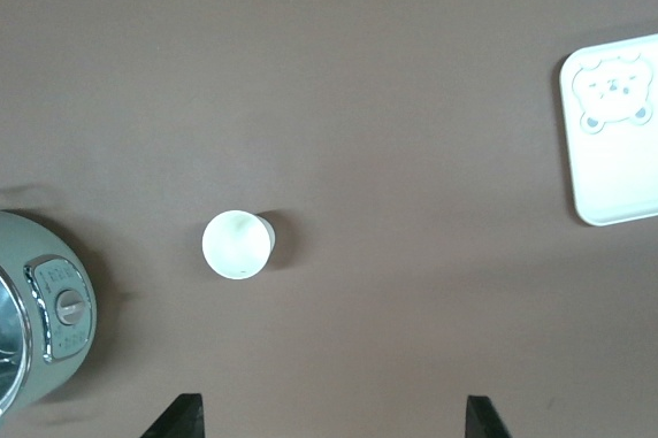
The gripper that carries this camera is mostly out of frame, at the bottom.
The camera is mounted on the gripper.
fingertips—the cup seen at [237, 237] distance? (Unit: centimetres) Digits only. 38.5
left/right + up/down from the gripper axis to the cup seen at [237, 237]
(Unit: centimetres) left by 13.5; up by 4.7
